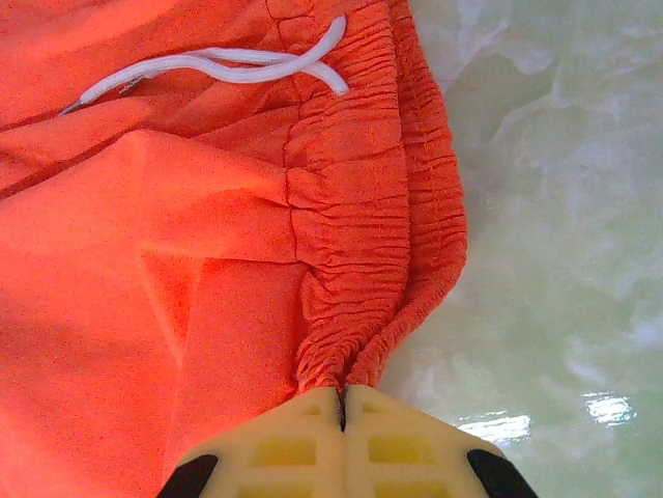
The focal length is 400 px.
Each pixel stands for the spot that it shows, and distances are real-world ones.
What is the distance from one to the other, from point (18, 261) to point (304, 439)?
0.636ft

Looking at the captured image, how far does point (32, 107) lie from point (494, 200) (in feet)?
0.727

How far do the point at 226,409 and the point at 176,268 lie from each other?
0.063 metres

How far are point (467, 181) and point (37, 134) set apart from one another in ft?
0.657

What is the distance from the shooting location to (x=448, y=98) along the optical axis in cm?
15.9

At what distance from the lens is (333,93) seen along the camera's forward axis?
0.160m

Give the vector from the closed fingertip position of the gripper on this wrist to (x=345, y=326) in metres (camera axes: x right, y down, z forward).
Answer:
(0.002, -0.010, 0.049)

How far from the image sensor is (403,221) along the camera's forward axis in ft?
0.485

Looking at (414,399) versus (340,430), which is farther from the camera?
(414,399)

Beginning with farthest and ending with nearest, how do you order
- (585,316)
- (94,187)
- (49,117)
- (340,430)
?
(49,117), (94,187), (585,316), (340,430)

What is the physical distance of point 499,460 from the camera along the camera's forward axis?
2.39 inches

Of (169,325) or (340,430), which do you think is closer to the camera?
(340,430)

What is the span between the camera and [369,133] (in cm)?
15.1

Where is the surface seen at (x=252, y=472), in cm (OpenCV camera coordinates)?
(-1.2, 3.3, 6.0)

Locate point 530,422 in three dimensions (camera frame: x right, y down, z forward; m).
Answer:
(0.079, 0.070, 0.161)

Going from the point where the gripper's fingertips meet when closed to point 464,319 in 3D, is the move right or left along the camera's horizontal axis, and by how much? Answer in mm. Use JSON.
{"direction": "right", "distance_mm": 51}

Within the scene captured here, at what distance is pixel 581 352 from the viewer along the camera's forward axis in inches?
6.08

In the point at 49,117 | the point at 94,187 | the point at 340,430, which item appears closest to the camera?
the point at 340,430

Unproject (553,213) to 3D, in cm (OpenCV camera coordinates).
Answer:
(8.4, -1.4, 15.3)

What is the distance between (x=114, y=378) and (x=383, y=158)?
161 millimetres

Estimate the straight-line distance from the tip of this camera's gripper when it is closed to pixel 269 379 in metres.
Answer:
0.060

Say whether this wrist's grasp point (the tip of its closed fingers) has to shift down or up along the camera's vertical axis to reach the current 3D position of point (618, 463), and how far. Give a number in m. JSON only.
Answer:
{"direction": "down", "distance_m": 0.046}

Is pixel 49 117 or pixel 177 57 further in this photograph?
pixel 49 117

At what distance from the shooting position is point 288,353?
147mm

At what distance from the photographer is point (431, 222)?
0.153m

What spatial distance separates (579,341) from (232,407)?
135mm

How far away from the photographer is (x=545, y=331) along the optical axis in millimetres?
157
